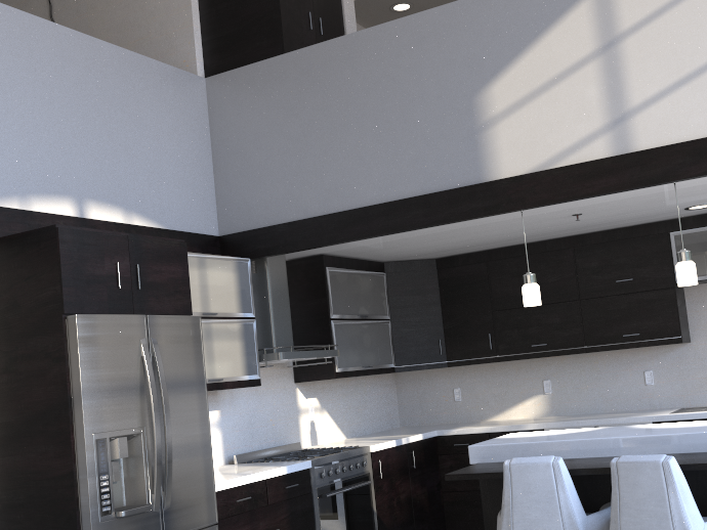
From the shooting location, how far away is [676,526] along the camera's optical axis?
3351mm

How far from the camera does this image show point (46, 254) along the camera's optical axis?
4212 millimetres

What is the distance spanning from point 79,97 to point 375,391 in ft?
11.9

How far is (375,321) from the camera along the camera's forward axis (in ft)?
23.4

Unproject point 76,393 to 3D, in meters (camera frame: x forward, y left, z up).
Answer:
(4.09, 1.23, -0.57)

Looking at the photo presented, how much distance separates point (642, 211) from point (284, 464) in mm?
2920

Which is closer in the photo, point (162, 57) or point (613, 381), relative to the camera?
point (162, 57)

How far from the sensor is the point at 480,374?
763 cm

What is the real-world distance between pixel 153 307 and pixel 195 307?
70 centimetres

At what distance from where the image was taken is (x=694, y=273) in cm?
465

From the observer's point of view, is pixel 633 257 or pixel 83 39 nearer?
pixel 83 39

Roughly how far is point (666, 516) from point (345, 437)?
13.2ft

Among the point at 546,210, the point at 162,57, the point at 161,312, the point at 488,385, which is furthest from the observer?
the point at 488,385

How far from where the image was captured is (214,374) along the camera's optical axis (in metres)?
5.37

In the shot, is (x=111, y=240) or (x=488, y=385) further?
(x=488, y=385)

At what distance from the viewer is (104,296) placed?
4353 millimetres

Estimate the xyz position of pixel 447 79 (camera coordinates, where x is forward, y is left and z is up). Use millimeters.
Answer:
(5370, -553, 1093)

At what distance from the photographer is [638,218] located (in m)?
6.41

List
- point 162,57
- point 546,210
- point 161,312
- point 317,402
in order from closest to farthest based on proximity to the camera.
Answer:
point 161,312, point 546,210, point 162,57, point 317,402

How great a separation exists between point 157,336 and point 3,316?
707 mm

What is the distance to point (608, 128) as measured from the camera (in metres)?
4.86

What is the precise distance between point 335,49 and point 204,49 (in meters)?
1.11

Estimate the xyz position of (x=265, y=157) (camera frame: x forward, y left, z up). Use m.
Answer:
(6.01, 0.57, 0.71)
